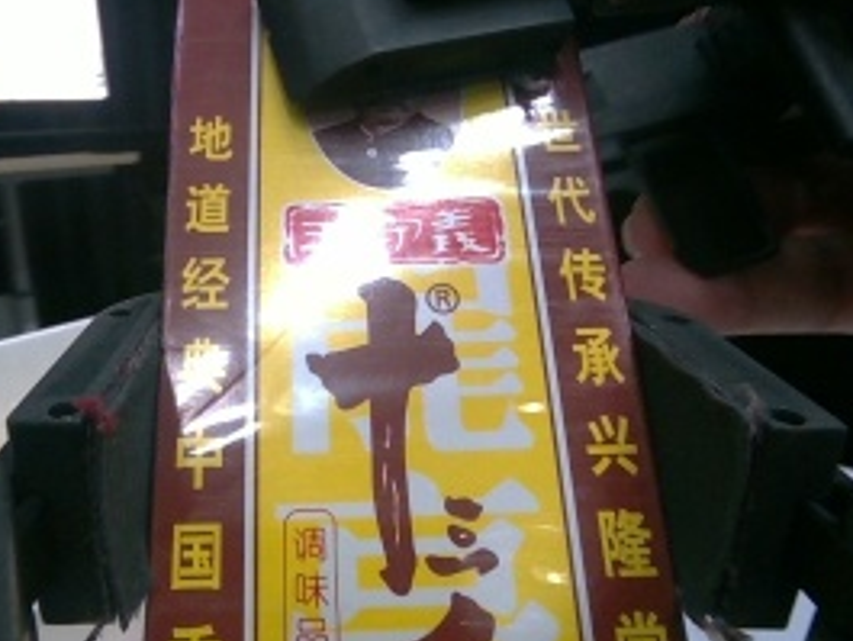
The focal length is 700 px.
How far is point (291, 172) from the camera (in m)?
0.09
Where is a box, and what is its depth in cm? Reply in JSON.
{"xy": [413, 558], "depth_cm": 7.0}
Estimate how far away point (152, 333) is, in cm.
8.0
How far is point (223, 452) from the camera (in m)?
0.07
